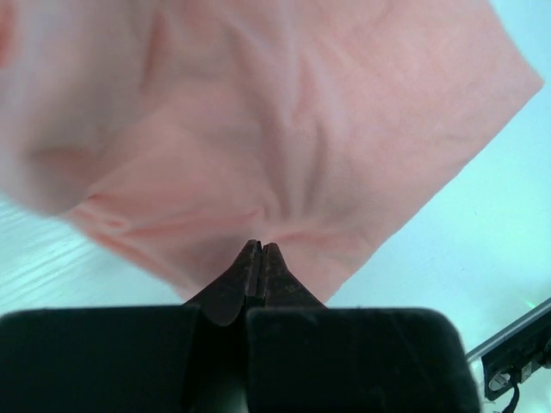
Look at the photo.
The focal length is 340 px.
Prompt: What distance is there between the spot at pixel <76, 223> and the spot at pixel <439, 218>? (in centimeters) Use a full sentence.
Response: A straight line from the spot at pixel <76, 223> to the spot at pixel <439, 218> would be 22.7 cm long.

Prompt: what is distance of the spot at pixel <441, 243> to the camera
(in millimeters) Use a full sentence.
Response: Seen from the camera, the spot at pixel <441, 243> lies at a depth of 253 mm.

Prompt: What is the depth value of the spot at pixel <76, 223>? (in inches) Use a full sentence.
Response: The z-distance from the camera to the spot at pixel <76, 223> is 5.9 in.

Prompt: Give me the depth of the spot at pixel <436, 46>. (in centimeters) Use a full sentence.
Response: From where the picture was taken, the spot at pixel <436, 46> is about 19.2 cm away.

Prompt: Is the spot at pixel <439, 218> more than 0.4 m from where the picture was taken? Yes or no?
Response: No.

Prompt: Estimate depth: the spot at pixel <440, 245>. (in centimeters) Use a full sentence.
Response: The camera is separated from the spot at pixel <440, 245> by 25.4 cm.

